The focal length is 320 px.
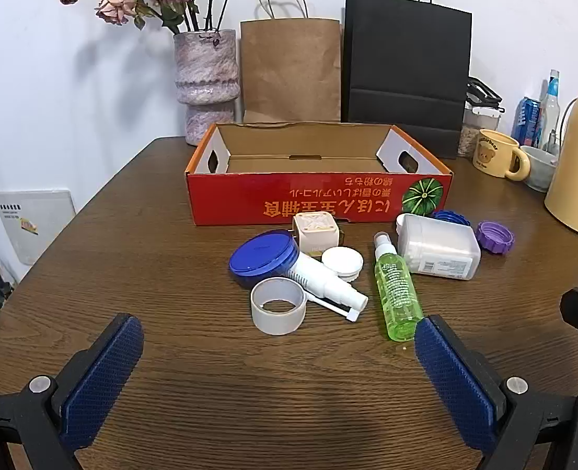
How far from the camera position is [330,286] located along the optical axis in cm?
27.1

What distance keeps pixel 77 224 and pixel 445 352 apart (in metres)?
0.449

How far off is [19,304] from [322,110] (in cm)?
60.2

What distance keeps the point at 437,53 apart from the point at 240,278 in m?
0.554

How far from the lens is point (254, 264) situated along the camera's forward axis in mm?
277

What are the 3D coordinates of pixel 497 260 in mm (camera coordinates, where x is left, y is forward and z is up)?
(-252, 331, -33)

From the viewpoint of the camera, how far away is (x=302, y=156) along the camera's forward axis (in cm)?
56.7

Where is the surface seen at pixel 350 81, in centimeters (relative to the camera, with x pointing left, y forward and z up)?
(-11.7, 54.6, 28.4)

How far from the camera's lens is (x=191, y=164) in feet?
1.168

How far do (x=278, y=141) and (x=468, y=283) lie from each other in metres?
0.387

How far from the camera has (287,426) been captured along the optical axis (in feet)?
0.609

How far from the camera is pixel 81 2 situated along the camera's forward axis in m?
0.500

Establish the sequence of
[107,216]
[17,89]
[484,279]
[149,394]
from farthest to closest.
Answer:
[17,89] > [107,216] > [484,279] > [149,394]

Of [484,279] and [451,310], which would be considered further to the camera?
[484,279]

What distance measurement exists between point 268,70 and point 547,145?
2.462 ft

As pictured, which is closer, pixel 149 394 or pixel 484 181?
pixel 149 394

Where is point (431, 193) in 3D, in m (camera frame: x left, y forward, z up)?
(-0.178, 0.373, 0.051)

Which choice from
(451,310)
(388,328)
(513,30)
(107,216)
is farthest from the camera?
(513,30)

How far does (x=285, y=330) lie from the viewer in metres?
0.248

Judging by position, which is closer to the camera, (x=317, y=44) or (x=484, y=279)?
(x=484, y=279)

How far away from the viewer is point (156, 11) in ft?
1.495

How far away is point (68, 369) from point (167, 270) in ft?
0.832

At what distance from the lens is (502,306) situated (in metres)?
0.269
